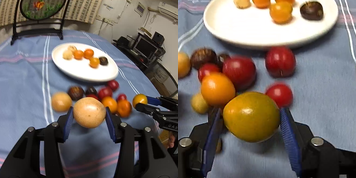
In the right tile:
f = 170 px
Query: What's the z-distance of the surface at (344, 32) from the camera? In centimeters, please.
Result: 25.3
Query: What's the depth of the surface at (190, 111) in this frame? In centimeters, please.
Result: 19.6
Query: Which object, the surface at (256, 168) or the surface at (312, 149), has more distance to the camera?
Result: surface at (256, 168)
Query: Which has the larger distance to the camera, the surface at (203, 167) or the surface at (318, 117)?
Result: surface at (318, 117)
